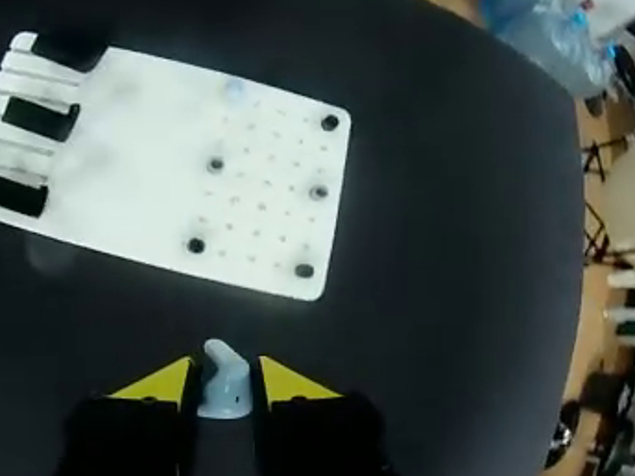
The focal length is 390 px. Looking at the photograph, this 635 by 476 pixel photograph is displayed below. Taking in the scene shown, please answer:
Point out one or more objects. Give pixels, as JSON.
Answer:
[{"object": "small light blue earbud", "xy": [224, 368]}]

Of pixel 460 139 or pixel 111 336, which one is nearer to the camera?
pixel 111 336

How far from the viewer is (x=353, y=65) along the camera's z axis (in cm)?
33.4

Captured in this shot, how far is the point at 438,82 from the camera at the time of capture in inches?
14.55

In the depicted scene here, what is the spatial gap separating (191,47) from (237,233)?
16.0 cm

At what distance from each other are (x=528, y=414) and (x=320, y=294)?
12.84 inches

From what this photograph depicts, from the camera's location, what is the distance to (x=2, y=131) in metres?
0.21

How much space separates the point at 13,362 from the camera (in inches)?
8.34

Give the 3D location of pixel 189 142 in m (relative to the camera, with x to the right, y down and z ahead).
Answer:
(-0.092, -0.070, 0.268)

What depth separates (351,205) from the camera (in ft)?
1.04

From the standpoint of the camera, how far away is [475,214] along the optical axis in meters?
0.37

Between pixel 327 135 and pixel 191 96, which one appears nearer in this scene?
pixel 191 96

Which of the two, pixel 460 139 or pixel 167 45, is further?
pixel 460 139

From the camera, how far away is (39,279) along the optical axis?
226mm

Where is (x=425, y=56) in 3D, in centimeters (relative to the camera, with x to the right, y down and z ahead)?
(12.1, -18.6, 36.8)

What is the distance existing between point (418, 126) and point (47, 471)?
1.446ft

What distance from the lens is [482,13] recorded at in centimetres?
150.2

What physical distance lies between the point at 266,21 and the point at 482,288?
324 mm
